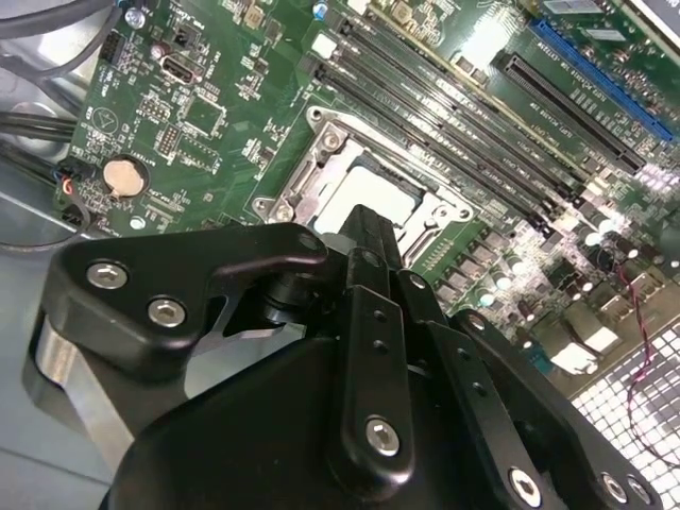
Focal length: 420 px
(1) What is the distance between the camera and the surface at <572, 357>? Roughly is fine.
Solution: Maybe 0.24 meters.
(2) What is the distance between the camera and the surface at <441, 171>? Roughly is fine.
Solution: Maybe 0.22 meters.
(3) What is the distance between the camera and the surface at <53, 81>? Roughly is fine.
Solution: Maybe 0.21 meters.
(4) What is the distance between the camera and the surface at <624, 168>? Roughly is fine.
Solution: Maybe 0.21 meters.
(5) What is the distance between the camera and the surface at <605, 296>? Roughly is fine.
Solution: Maybe 0.24 meters.
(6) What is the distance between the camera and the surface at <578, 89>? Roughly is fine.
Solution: Maybe 0.20 meters.
